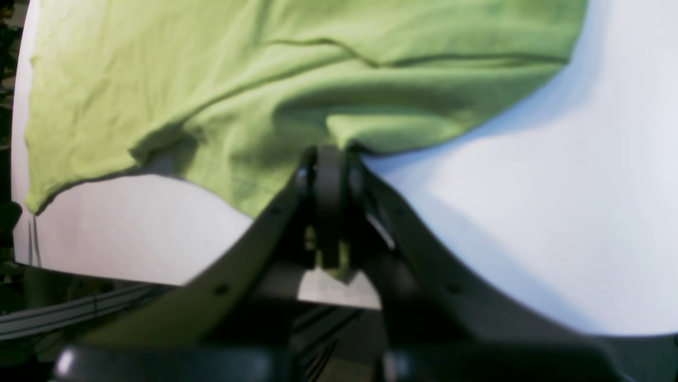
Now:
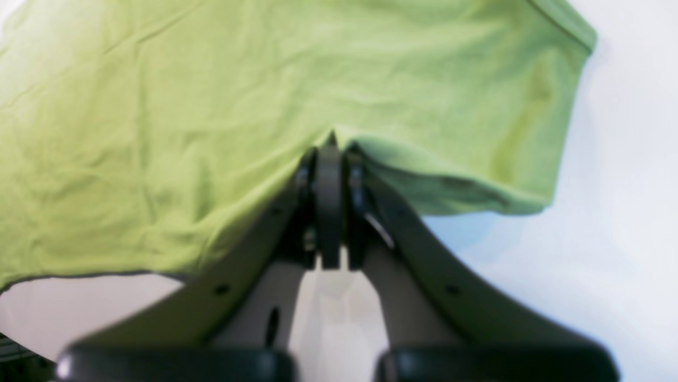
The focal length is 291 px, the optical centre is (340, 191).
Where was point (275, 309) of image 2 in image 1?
on the gripper
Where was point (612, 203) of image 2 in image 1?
out of view
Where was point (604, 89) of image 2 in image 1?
out of view
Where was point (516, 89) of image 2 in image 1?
out of view
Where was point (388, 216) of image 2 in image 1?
on the gripper
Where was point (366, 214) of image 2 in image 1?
on the gripper
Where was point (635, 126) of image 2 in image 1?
out of view
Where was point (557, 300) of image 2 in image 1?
[669, 65]
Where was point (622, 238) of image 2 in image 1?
out of view
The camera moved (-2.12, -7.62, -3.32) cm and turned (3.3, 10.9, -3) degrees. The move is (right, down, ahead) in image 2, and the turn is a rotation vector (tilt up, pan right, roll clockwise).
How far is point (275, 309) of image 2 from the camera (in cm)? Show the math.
In image 1: it moves with the camera, so can't triangulate
Depth by eye ≈ 7.5 cm
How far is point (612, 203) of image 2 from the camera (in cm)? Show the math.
In image 1: out of view, so can't triangulate
Depth by eye ≈ 12.7 cm
